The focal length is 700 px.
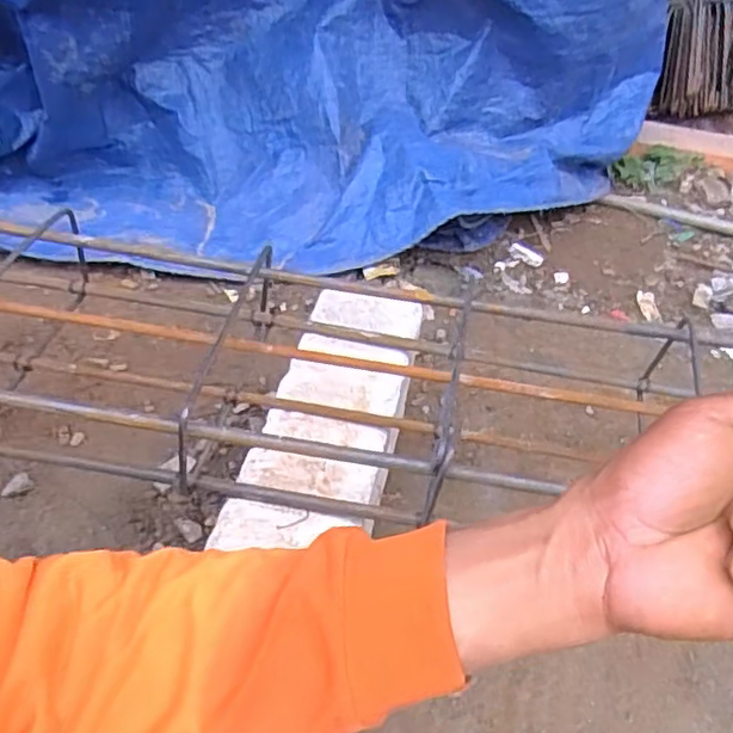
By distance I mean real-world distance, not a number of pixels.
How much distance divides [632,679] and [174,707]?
0.49 m

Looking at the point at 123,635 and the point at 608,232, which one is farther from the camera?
the point at 608,232

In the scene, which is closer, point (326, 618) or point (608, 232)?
point (326, 618)

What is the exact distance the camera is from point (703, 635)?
243 mm

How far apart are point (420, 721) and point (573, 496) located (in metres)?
0.41

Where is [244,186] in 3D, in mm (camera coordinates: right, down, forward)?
(-175, -266, 1055)

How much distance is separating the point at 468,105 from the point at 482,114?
31 mm

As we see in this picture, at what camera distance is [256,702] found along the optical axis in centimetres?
26.5

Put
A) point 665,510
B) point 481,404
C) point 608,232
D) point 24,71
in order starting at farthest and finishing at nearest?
1. point 608,232
2. point 24,71
3. point 481,404
4. point 665,510

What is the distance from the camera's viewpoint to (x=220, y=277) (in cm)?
96.4

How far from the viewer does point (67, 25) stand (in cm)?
84.7

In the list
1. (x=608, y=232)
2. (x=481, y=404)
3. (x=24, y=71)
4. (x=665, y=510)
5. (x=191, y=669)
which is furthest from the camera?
(x=608, y=232)

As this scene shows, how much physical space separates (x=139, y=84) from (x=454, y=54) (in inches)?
18.00

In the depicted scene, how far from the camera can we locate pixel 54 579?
29.3 cm

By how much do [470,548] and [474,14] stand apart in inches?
36.69

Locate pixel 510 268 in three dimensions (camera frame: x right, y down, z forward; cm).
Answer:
(21.8, -14.7, 101.9)

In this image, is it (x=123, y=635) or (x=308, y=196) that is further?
(x=308, y=196)

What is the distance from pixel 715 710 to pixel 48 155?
1.07 meters

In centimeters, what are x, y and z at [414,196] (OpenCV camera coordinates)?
(7.2, -23.8, 97.0)

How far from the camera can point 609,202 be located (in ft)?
3.74

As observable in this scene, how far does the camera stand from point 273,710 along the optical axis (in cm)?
26.5

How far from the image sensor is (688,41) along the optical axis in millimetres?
1260

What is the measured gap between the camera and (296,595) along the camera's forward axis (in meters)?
0.27
